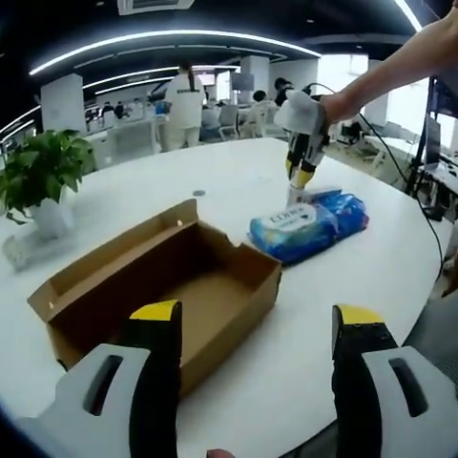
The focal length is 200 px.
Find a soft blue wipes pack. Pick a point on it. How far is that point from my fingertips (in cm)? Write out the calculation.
Where the fingertips would meet: at (247, 299), depth ~ 12.4 cm
Soft blue wipes pack: at (296, 224), depth ~ 34.8 cm
Ahead = object depth - fingertip depth = 34.8 - 12.4 = 22.4 cm
Right of the fingertips ~ 8.0 cm
Down from the fingertips ~ -4.4 cm
Distance = sqrt(ahead**2 + right**2 + down**2) = sqrt(22.4**2 + 8.0**2 + (-4.4)**2) = 24.2 cm
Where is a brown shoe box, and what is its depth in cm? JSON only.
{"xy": [162, 286], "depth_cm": 28.8}
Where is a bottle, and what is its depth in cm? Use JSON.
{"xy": [295, 197], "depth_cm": 44.5}
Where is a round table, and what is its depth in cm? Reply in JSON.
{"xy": [224, 181], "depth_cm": 65.0}
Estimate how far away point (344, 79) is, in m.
4.012
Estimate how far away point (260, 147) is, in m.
1.041
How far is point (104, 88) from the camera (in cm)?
387.3
